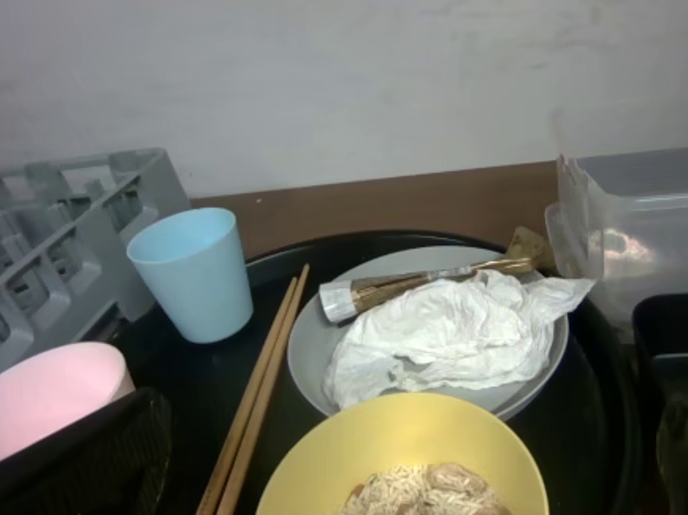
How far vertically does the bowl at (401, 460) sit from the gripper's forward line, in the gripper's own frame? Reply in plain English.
Just 13.0 centimetres down.
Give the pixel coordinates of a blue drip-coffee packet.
I can't answer that: there isn't a blue drip-coffee packet in the photo.
